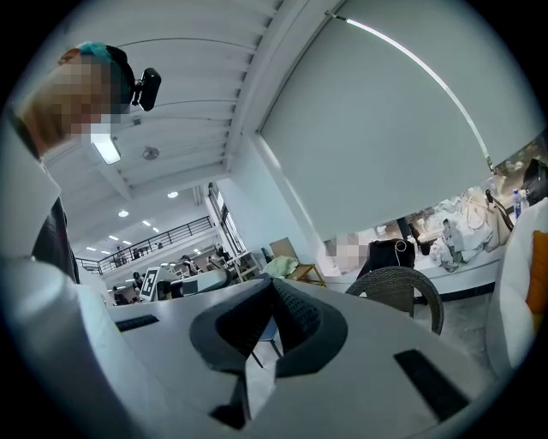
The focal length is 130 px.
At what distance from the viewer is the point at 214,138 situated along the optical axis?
5.512 feet

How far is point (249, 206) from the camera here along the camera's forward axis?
2.259 metres

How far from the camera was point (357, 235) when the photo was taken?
117.1 centimetres

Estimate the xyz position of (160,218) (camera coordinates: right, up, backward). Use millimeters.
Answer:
(-5555, -98, -5042)

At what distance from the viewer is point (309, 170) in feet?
4.242

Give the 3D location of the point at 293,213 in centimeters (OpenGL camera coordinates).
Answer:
(20.8, 2.6, -145.4)

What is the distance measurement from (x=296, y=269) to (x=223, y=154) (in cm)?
220.2

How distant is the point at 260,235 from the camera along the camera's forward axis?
2.333 meters

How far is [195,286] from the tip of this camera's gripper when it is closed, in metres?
0.133

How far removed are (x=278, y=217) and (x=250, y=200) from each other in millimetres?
707

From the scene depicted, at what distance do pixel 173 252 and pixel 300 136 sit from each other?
7286mm

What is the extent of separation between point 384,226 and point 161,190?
3.129 metres

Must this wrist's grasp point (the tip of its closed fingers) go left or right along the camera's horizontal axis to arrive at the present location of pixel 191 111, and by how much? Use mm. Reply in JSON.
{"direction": "left", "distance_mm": 973}

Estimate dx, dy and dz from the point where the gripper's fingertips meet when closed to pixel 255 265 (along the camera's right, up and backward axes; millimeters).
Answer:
(-365, -890, -2258)

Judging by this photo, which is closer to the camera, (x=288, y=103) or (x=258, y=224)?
(x=288, y=103)

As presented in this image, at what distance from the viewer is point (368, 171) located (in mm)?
858

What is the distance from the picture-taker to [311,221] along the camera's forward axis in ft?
5.045

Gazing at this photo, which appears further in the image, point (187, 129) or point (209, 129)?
point (209, 129)

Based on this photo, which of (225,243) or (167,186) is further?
(225,243)

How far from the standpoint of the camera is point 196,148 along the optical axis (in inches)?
65.98

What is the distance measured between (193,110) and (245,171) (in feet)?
3.617

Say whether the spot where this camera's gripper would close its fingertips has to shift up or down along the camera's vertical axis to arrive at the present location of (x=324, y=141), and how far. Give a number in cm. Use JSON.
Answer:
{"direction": "up", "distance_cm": 73.3}

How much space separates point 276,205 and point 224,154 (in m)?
1.408

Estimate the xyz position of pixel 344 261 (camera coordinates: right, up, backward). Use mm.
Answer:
(693, -447, -1155)

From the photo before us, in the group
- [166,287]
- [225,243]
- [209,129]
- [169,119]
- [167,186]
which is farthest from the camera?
[225,243]

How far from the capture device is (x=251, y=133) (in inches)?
63.08

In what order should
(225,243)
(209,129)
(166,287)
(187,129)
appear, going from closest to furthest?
(166,287) < (187,129) < (209,129) < (225,243)
